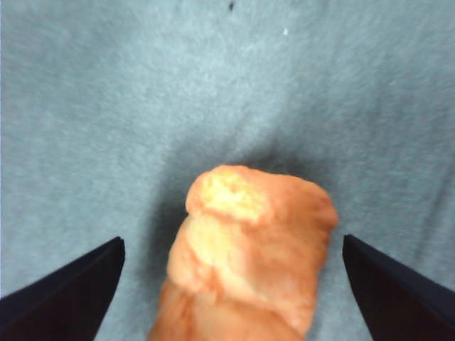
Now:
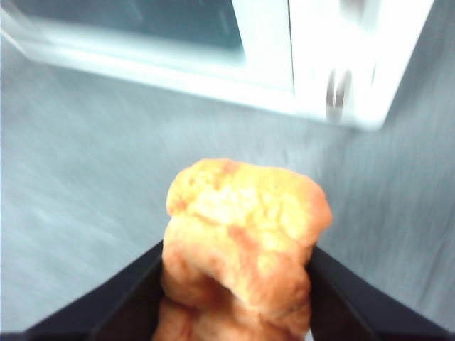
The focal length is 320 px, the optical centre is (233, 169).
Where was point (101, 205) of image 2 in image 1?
out of view
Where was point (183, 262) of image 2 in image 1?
moved
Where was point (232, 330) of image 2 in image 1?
moved
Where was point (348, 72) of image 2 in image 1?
out of view
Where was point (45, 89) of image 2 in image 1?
out of view
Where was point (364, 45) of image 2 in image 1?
out of view
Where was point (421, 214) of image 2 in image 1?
[439, 94]
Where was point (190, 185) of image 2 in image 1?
moved
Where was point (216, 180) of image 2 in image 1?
moved
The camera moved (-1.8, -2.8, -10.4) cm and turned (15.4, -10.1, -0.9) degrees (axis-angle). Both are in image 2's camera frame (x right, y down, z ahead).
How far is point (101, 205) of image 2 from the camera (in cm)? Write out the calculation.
Same point in image 1: out of view, so can't triangulate
Depth ≈ 30.0 cm
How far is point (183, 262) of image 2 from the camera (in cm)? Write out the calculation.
Same point in image 1: it moved, so can't triangulate
Depth ≈ 9.0 cm
